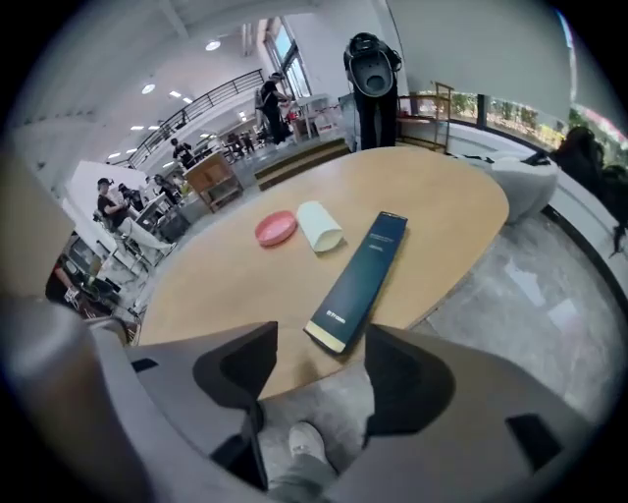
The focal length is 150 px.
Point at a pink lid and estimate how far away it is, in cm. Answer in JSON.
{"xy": [275, 227], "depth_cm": 28.3}
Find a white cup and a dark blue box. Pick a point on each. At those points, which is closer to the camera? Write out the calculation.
White cup: pixel (319, 225), depth ≈ 20.3 cm
Dark blue box: pixel (358, 279), depth ≈ 14.7 cm
Compare the depths: 14.7 < 20.3
Closer to the camera: dark blue box
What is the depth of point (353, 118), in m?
1.402
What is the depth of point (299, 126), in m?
2.921
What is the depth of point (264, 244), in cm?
25.2
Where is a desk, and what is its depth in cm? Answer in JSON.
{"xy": [441, 206], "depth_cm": 20.0}
